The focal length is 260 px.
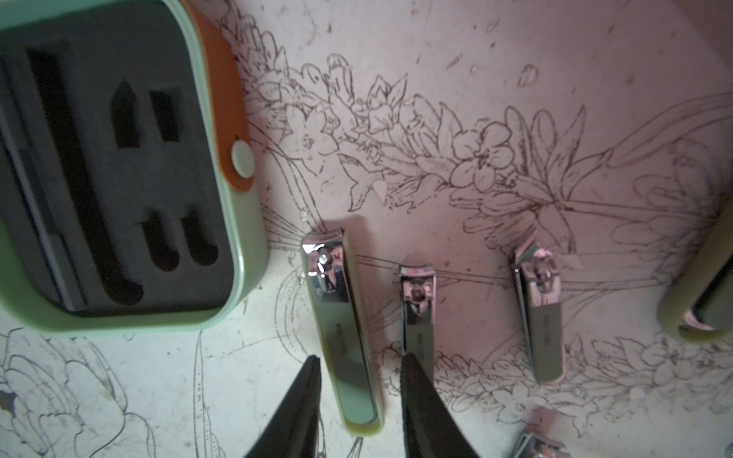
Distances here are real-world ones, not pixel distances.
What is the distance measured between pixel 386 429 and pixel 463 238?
0.291ft

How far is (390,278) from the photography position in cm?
10.2

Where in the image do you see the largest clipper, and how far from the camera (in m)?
(338,316), 0.094 m

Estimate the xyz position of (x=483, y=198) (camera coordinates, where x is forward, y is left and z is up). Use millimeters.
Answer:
(92, -44, 8)

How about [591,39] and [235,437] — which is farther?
[235,437]

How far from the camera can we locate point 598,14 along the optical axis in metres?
0.078

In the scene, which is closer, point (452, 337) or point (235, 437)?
point (452, 337)

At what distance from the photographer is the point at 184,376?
0.122m

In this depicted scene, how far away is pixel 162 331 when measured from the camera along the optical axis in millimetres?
98

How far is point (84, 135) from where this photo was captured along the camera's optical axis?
9.1cm

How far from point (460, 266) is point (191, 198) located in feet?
0.333

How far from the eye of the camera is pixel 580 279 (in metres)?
0.094

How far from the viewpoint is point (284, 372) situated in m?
0.116

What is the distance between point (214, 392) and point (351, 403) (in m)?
0.068

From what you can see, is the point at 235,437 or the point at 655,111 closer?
the point at 655,111

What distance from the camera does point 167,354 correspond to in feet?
0.394

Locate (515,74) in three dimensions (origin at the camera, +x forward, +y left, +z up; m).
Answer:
(0.083, -0.050, 0.045)

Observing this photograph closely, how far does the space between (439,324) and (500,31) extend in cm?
9.8
